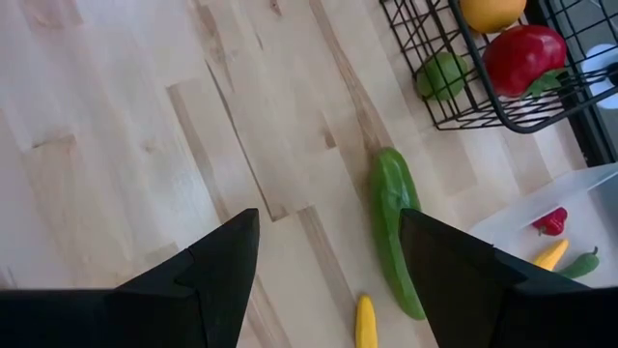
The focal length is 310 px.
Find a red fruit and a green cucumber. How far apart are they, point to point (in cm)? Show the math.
Red fruit: at (524, 54), depth ≈ 28.6 cm
Green cucumber: at (393, 191), depth ≈ 28.5 cm
Difference in the image plane ≈ 17.6 cm
Depth difference = 28.6 − 28.5 = 0.1 cm
Distance = √(difference in the image plane² + depth difference²) = √(17.6² + 0.1²) = 17.6 cm
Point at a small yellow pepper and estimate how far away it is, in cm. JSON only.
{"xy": [550, 256], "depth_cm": 32.9}
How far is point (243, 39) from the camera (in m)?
0.306
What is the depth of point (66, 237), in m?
0.268
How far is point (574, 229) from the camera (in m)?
0.351
